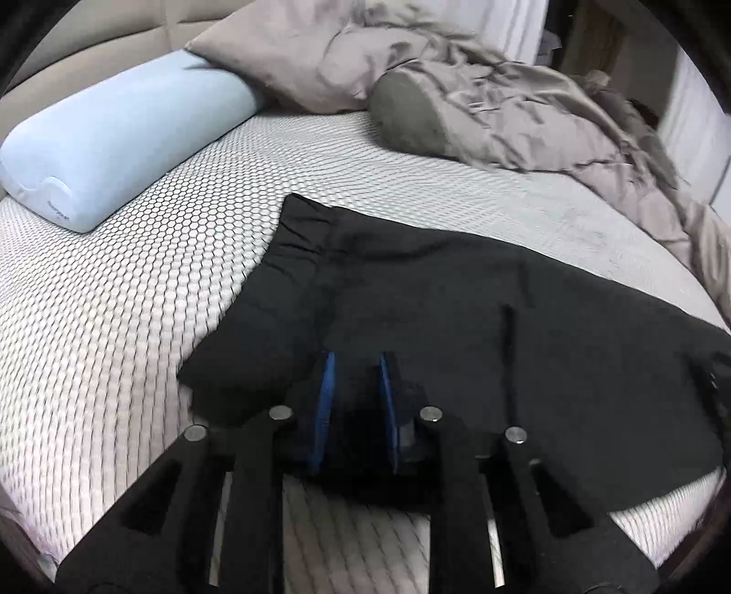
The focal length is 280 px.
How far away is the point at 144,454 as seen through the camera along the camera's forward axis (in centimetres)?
9.1

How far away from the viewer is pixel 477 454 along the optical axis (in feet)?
0.197

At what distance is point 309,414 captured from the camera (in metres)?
0.075

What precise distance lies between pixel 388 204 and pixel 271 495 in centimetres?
27.4

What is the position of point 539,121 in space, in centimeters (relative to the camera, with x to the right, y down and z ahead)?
(41.7, -37.7, 45.3)

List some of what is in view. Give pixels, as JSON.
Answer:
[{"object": "bed", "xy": [137, 297]}, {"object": "pants", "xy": [480, 297]}]

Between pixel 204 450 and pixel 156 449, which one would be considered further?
pixel 156 449

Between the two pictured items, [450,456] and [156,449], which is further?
[156,449]

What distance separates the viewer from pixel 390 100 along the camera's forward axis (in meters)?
0.378

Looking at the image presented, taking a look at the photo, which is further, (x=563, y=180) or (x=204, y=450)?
(x=563, y=180)

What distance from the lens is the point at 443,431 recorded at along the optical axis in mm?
67

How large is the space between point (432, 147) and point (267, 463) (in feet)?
1.427

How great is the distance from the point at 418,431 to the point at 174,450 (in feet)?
0.220

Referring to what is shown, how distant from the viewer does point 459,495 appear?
45mm

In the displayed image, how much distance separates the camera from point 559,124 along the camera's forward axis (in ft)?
1.494

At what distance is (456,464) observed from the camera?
0.054 m

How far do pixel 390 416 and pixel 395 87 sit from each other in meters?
0.476

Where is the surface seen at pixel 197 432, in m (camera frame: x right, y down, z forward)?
(-0.044, 0.040, 0.062)
